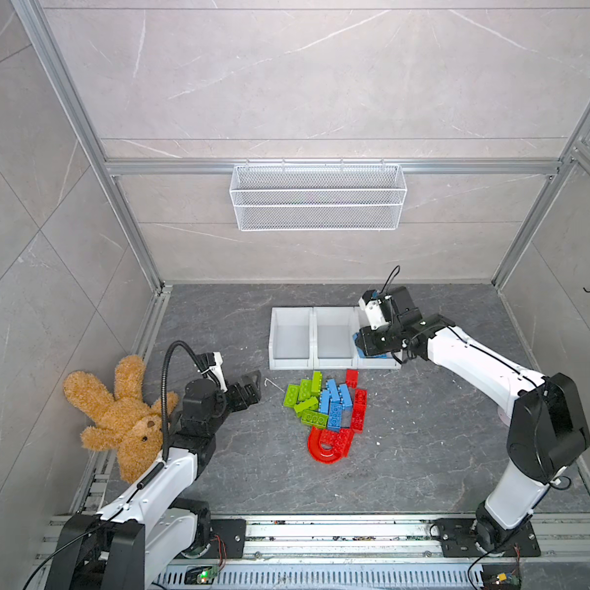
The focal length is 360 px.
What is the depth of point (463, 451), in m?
0.87
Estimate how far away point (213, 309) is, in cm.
116.3
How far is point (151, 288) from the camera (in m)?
1.25
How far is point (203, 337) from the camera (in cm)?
109.0
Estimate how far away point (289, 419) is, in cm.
92.4
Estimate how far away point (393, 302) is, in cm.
70.4
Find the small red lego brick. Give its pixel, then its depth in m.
(352, 376), 0.983 m
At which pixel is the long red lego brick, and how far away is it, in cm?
(360, 400), 92.0 cm
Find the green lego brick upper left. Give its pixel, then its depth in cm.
(292, 391), 97.0 cm
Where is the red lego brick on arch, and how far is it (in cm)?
(342, 440), 85.7 cm
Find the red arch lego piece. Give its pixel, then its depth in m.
(330, 457), 0.862 m
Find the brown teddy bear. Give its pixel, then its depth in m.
(129, 427), 0.823 m
